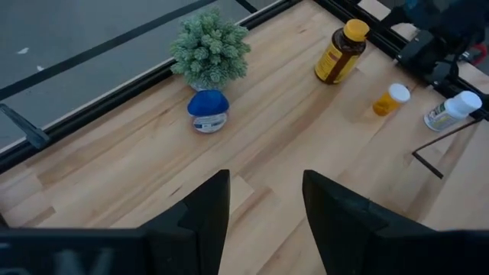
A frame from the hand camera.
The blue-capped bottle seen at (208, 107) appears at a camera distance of 40.4 centimetres.
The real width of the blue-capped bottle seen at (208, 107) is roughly 6.4 centimetres.
